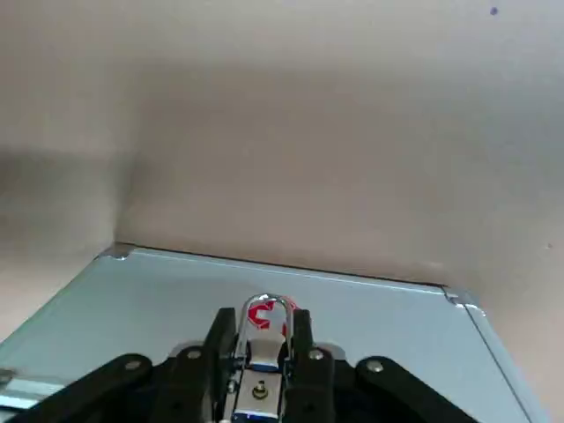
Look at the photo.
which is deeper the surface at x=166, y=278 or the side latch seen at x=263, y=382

the surface at x=166, y=278

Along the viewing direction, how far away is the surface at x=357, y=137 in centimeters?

~19 centimetres

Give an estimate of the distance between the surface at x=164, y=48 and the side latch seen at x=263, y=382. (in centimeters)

~17 centimetres

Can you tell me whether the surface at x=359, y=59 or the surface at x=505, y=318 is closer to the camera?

the surface at x=359, y=59

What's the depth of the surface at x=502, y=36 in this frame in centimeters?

~17 centimetres

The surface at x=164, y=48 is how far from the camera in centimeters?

~18 centimetres

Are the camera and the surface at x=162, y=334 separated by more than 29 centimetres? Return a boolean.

false

